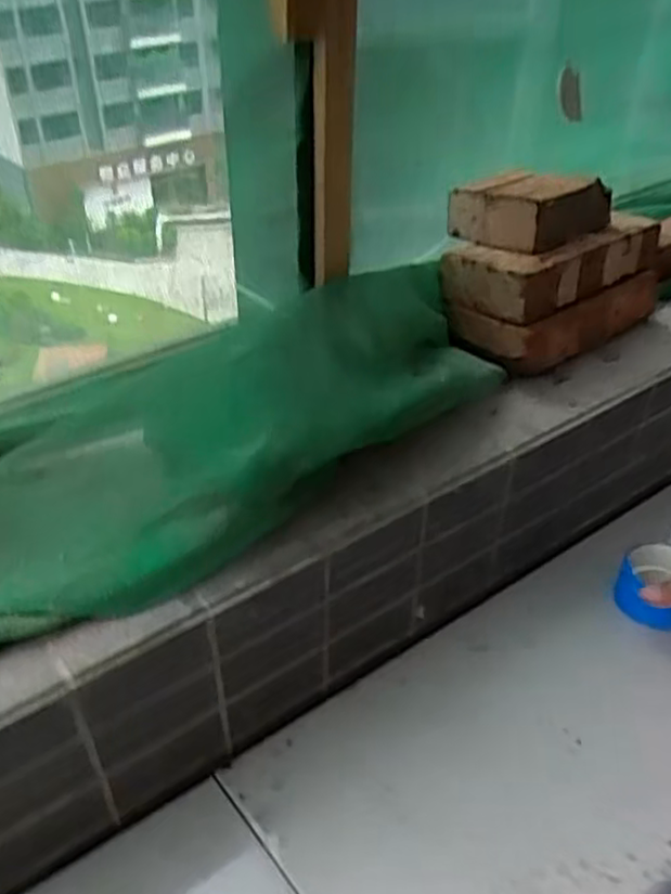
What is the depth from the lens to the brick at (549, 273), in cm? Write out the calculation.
Opposite edges: (441, 293), (655, 255)
Actual size across the line of sight ≈ 21.6 cm
Size in the image = √((655 − 441)² + (293 − 255)²) = 217 px
Focal length ≈ 760 px
Depth = focal length × actual size / size in the image = 760 × 21.6 / 217 = 75.6 cm
